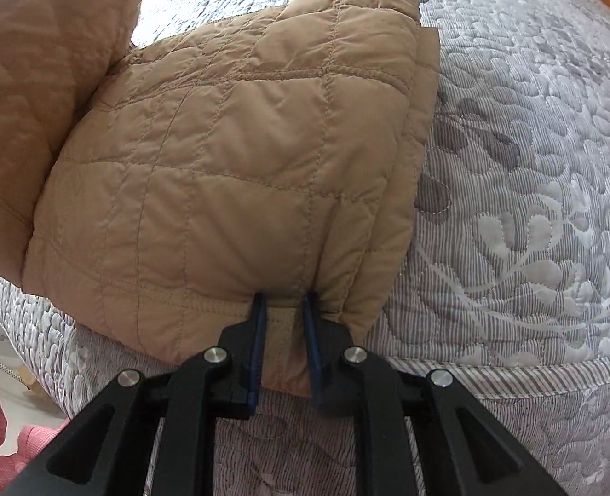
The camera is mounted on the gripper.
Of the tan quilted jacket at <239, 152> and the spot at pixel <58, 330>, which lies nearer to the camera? the tan quilted jacket at <239, 152>
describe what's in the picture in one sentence A black two-jaw gripper is at the edge of a folded tan quilted garment lying on a grey and white floral quilt.
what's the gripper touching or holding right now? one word fabric
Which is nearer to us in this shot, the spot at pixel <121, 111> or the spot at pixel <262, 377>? the spot at pixel <262, 377>
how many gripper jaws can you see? two jaws
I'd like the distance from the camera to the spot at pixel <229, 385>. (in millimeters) 69 millimeters
